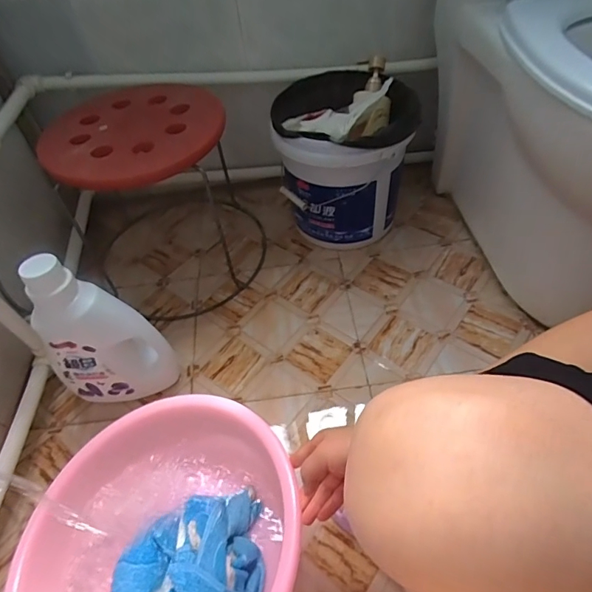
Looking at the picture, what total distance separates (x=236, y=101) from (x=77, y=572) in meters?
0.843

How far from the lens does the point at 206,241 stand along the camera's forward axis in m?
0.951

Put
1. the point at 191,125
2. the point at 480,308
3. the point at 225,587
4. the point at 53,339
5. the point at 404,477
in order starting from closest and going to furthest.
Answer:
1. the point at 404,477
2. the point at 225,587
3. the point at 53,339
4. the point at 191,125
5. the point at 480,308

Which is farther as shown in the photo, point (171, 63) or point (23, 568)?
point (171, 63)

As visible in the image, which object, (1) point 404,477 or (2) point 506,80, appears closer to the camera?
(1) point 404,477

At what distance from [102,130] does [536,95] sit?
64.5 centimetres

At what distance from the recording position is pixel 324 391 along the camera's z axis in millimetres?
709

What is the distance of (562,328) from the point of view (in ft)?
1.157

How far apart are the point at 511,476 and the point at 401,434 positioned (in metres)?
0.045

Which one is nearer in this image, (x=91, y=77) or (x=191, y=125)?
(x=191, y=125)

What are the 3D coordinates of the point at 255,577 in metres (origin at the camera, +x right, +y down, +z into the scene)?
(-0.048, 0.332, 0.504)

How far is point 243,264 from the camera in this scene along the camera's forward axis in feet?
2.935

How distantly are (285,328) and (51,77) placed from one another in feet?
2.139

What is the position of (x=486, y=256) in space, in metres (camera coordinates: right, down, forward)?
(0.372, -0.077, 0.839)

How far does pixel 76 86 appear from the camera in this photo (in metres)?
0.824

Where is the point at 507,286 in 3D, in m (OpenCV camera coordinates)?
(0.388, -0.017, 0.786)

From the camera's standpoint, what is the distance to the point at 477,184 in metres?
0.805

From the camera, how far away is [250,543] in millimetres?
527

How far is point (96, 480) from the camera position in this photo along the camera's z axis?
0.569 metres

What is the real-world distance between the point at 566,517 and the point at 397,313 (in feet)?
2.096

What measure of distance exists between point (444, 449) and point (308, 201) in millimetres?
690

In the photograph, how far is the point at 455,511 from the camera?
161mm

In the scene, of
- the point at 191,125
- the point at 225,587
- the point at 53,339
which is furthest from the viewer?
the point at 191,125
